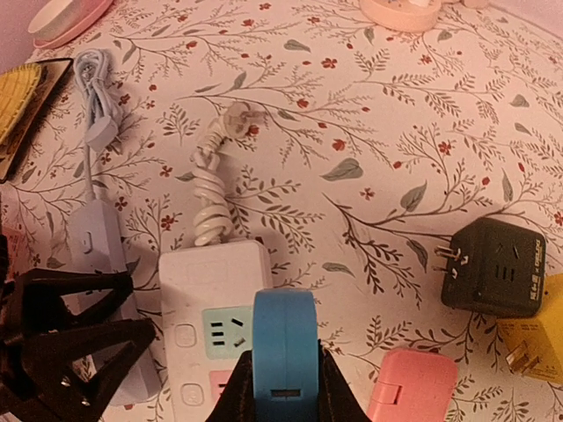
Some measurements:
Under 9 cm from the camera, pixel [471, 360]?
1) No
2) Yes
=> 1) No
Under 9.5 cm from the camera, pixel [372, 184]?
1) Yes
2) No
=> 2) No
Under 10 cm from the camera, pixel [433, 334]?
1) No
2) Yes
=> 1) No
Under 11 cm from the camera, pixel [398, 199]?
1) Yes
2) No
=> 2) No
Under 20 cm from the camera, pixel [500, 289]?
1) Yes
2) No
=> 1) Yes
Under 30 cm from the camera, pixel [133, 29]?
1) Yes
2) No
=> 2) No
